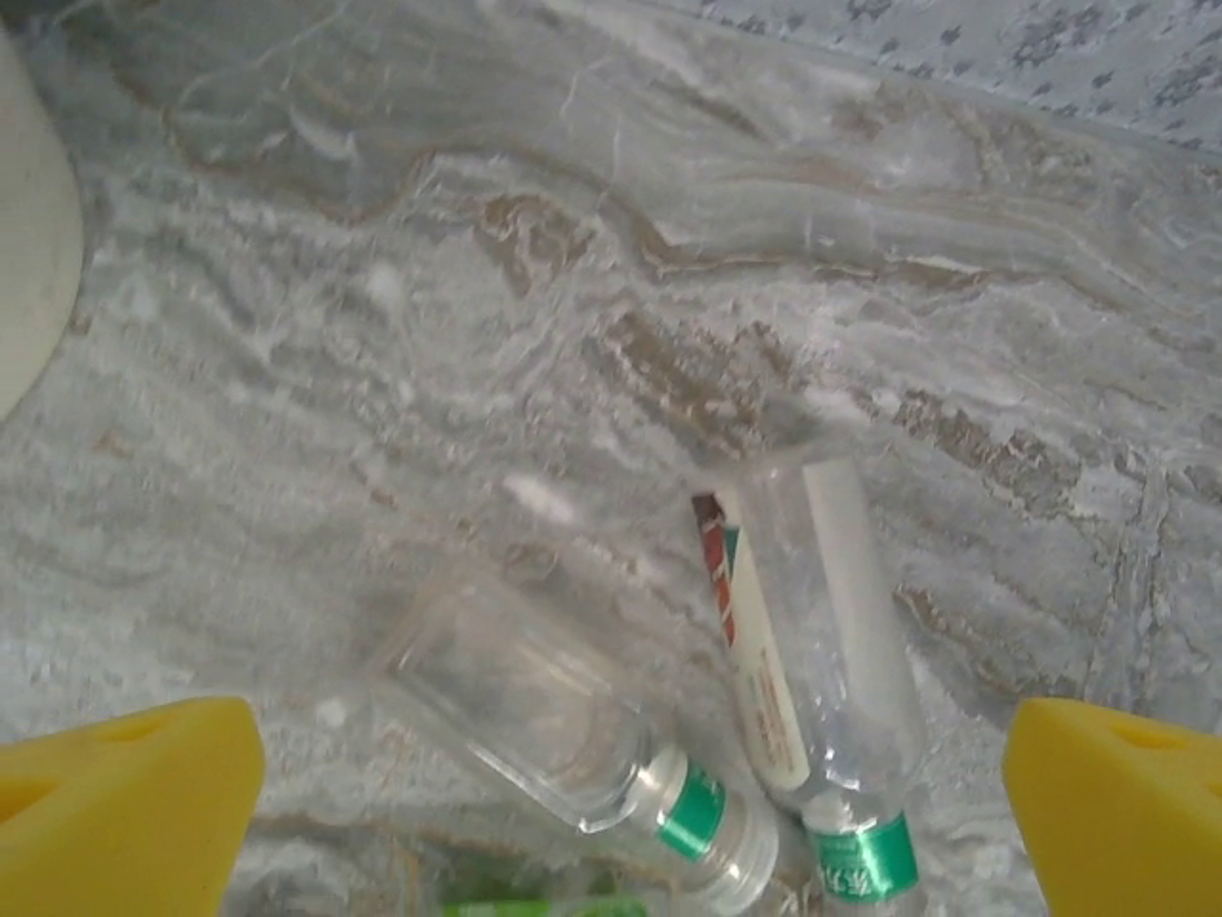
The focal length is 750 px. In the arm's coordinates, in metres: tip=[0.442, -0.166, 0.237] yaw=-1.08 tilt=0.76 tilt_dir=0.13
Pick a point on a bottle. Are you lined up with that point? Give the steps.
Bottle: at (506, 679)
Where the gripper would land, going straight down: (452, 681)
Gap right in the image ≈ 0.021 m
Gap up in the image ≈ 0.000 m
Image right, in the arm's axes = (cos(yaw), sin(yaw)) = (cos(-1.08), sin(-1.08)) = (0.471, -0.882)
Image up, in the arm's axes = (-sin(yaw), cos(yaw)) = (0.882, 0.471)
Move = gap right · image right + gap up · image up = 0.021 · (0.471, -0.882) + 0.000 · (0.882, 0.471) = (0.010, -0.019) m
Goal = tip + move = (0.442, -0.166) + (0.010, -0.019) = (0.452, -0.185) m
Distance to move = √(0.010² + (-0.019)²) = 0.021 m
Lined up (within 0.02 m)? 0.021 ≥ 0.02, so no
